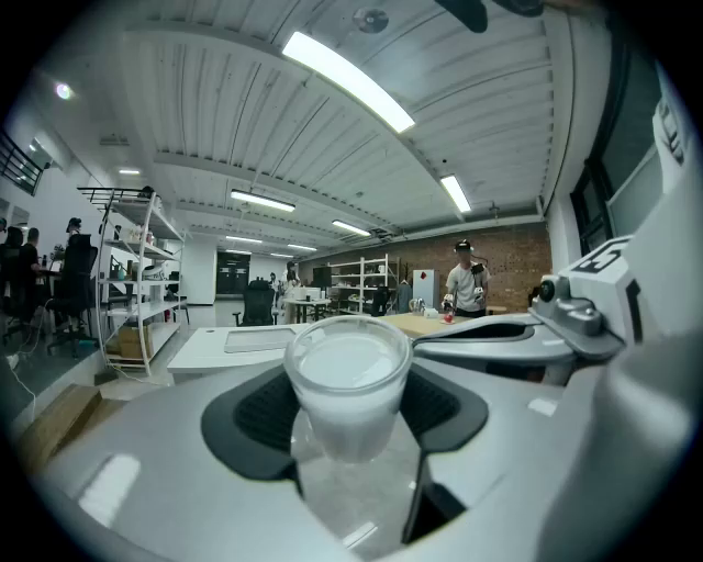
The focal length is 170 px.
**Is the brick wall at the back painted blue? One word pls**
Brown

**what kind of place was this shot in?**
Open workshop or office space

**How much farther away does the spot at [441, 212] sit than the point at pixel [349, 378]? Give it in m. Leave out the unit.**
2.46

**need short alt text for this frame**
Fisheye view of a glass of white liquid held by a gripper

